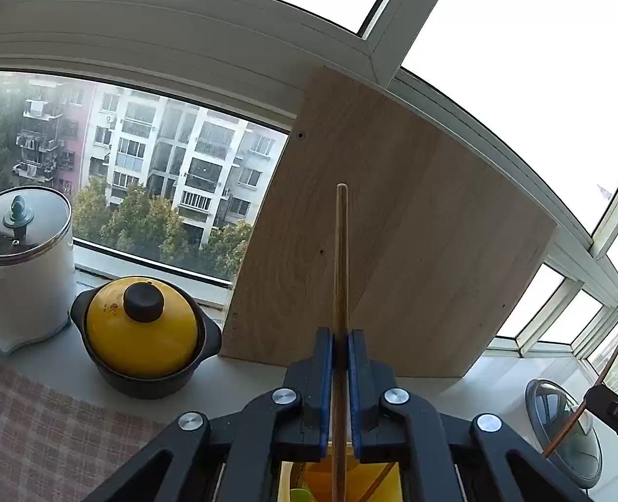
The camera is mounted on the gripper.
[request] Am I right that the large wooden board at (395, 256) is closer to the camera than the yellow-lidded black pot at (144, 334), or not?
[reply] No.
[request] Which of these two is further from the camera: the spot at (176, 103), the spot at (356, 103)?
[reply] spot at (176, 103)
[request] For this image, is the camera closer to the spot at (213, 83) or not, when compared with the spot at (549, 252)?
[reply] Yes.
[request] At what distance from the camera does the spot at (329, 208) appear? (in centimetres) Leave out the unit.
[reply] 35.6
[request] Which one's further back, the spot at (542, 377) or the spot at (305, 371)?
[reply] spot at (542, 377)
